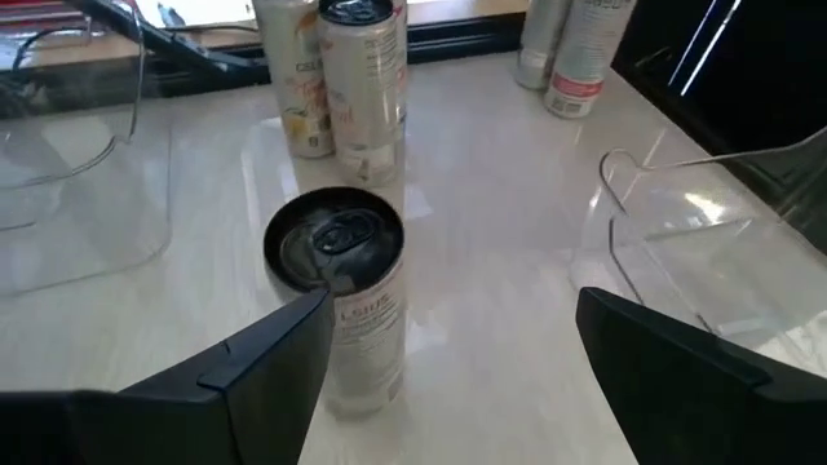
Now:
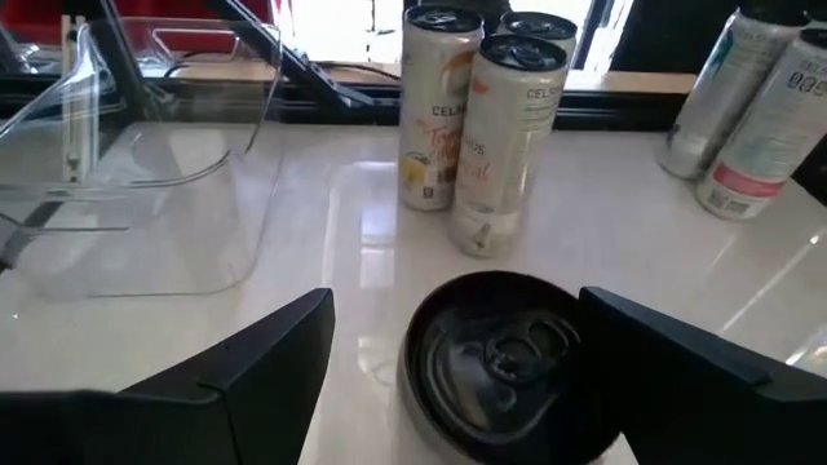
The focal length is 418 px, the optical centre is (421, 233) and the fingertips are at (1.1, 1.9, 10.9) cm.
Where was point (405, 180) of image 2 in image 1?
[291, 134]
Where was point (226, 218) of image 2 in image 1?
[133, 198]
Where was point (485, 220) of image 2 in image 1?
[362, 156]
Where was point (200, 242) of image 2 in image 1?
[111, 223]
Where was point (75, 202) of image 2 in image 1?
out of view
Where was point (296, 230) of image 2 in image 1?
[203, 197]
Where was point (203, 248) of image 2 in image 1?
[115, 228]
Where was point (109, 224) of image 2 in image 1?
[9, 223]
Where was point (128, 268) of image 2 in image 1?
[45, 259]
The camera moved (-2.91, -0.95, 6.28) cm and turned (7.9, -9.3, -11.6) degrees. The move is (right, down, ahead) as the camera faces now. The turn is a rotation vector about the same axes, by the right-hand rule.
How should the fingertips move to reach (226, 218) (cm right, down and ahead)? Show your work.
In image 1: (133, 198)
Lens distortion: small
Corrected for the turn = (133, 198) rotated by (-7.9, 9.3, 11.6) degrees = (231, 211)
Shift in y = 211 − 218 = -7 px, too small to triangulate
Estimated depth ≈ 26.4 cm
Right of the camera = (x − centre x) × depth ÷ focal length = (226 − 421) × 26.4 ÷ 418 = -12.3 cm
Down from the camera = (y − centre y) × depth ÷ focal length = (218 − 233) × 26.4 ÷ 418 = -0.9 cm
Offset = (right, down, depth) − fingertips = (-12.3, -0.9, 26.4) − (1.1, 1.9, 10.9) = (-13.4, -2.8, 15.5) cm
Would closing now pinch that exact spot? no
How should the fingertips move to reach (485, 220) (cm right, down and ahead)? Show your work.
In image 1: (362, 156)
Lens distortion: small
Corrected for the turn = (362, 156) rotated by (-7.9, 9.3, 11.6) degrees = (441, 211)
Shift in x = 441 − 485 = -44 px
Pixels from centre = 441 − 421 = 20 px
Depth = (focal length × move right − pixels from centre × move ahead) ÷ shift = (418 × (-2.91) − 20 × 6.28) ÷ (-44) = (-1216.38 − 125.6) ÷ (-44) = -1341.98 ÷ (-44) = 30.5 cm
Right of the camera = (x − centre x) × depth ÷ focal length = (485 − 421) × 30.5 ÷ 418 = 4.7 cm
Down from the camera = (y − centre y) × depth ÷ focal length = (220 − 233) × 30.5 ÷ 418 = -0.9 cm
Offset = (right, down, depth) − fingertips = (4.7, -0.9, 30.5) − (1.1, 1.9, 10.9) = (3.6, -2.8, 19.6) cm
Would closing now pinch that exact spot? no
